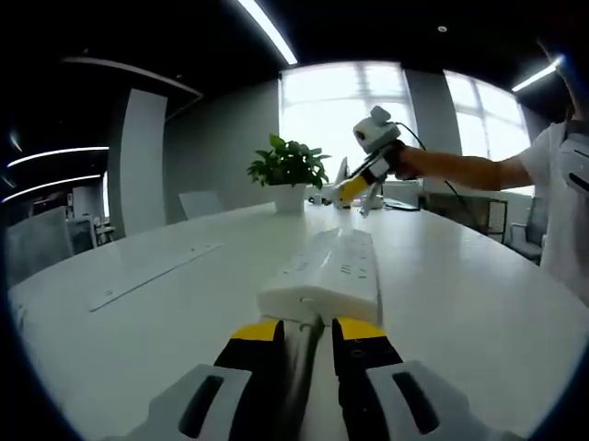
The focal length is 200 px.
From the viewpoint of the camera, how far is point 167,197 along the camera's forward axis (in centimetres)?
302.7

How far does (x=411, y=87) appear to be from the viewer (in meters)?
1.73

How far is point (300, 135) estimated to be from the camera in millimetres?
2353

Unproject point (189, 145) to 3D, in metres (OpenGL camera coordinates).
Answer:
(-1.929, 1.437, -2.702)

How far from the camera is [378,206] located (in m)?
0.85

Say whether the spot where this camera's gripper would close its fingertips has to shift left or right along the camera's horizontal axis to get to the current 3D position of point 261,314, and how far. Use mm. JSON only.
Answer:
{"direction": "left", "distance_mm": 32}

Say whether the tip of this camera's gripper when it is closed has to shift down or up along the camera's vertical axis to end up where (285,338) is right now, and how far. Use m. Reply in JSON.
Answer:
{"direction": "down", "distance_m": 0.027}

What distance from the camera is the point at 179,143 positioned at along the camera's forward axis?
9.046ft

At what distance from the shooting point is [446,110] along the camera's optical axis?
1.65 m

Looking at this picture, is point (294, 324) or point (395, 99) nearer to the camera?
point (294, 324)

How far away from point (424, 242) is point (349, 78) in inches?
105.49

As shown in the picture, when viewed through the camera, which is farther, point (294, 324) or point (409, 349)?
point (294, 324)

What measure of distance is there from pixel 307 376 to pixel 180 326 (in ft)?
0.38

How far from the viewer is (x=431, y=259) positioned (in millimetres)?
238

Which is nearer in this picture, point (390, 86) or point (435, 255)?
point (435, 255)

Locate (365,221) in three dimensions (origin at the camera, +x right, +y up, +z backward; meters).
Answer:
(0.189, 0.024, -0.563)

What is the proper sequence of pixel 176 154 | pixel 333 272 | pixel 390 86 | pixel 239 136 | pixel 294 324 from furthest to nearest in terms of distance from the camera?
pixel 176 154 > pixel 239 136 > pixel 390 86 > pixel 333 272 > pixel 294 324

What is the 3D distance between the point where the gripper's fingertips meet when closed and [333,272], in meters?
0.05

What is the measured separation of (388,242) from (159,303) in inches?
14.64

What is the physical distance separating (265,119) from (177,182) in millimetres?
1939

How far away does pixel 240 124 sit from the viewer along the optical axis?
7.893 feet

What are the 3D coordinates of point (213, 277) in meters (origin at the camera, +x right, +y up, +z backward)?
(-0.117, -0.062, -0.235)

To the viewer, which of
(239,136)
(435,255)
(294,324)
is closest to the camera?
(294,324)

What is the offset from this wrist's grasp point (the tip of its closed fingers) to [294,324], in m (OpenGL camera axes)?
(-0.003, -0.023, -0.014)

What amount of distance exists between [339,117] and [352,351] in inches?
103.04

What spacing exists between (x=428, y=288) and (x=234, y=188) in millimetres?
2759

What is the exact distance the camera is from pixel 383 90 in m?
1.92
